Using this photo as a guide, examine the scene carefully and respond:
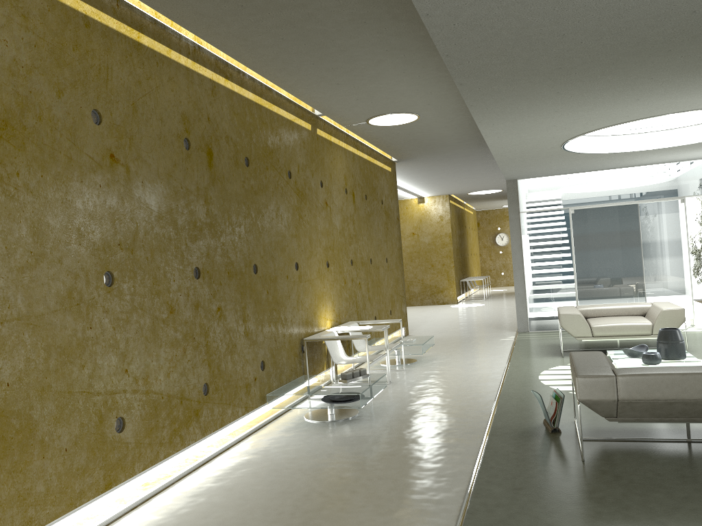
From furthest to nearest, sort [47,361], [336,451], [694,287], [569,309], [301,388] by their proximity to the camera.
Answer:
[694,287] > [569,309] > [301,388] > [336,451] > [47,361]

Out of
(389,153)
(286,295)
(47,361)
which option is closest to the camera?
(47,361)

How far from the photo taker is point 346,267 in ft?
27.1

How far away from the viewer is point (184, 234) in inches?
179

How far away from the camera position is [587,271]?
10.4m

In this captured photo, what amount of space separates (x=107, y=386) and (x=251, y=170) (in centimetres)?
267

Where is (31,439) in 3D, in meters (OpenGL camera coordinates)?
(-1.63, -0.90, -3.10)

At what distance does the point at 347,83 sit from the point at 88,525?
4.63 meters

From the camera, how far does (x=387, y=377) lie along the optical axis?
278 inches

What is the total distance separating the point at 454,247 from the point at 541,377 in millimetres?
11863

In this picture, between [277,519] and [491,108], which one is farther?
[491,108]

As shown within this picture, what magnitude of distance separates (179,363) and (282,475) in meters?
1.08

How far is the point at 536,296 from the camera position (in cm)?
1067

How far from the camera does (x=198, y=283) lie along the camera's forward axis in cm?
470

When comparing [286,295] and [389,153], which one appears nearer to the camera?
[286,295]

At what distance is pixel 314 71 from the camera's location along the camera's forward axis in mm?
5836

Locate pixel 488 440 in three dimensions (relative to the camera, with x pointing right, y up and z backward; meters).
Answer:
(1.05, -1.36, -4.64)

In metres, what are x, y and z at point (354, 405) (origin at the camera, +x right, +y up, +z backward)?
(0.03, -1.26, -5.35)

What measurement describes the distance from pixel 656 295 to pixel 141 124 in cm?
890

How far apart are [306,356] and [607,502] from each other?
3.71 meters

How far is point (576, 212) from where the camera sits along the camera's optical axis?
34.1 ft

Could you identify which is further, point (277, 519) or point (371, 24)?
point (371, 24)

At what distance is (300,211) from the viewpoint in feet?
22.4
